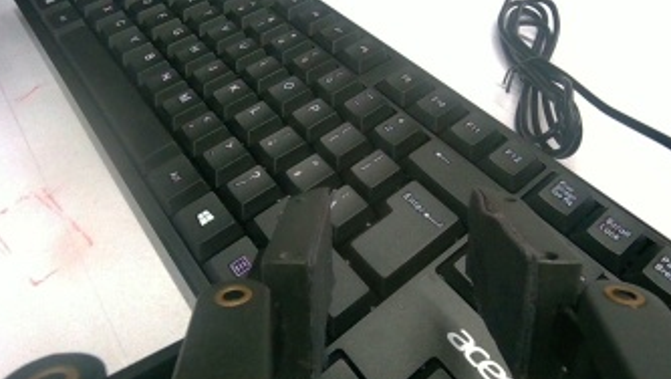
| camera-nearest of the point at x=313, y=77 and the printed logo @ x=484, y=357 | printed logo @ x=484, y=357 |
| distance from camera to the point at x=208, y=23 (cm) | 22.3 |
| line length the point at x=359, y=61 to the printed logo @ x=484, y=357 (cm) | 13.2 |
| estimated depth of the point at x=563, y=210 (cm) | 13.9 |
